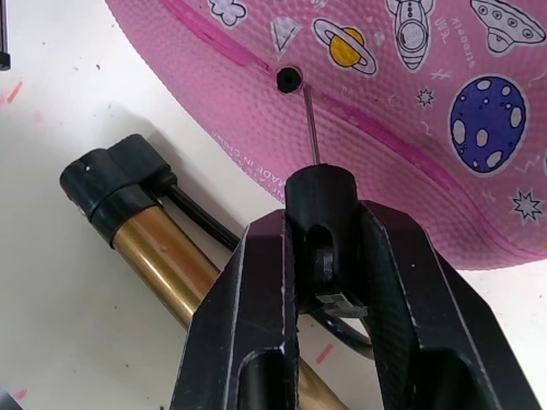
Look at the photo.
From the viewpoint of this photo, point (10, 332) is 0.26 meters away.
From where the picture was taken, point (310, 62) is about 0.12 meters away.
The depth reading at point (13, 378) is 0.25 meters.
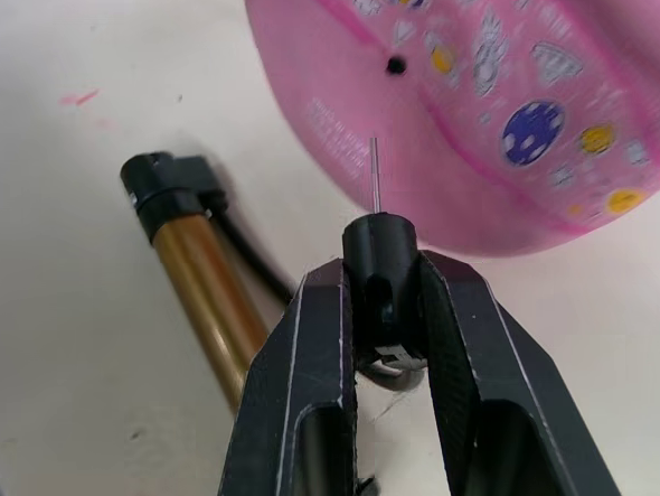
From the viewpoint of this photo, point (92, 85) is 0.28 meters away.
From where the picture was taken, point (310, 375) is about 0.06 meters away.
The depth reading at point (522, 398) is 0.06 meters.
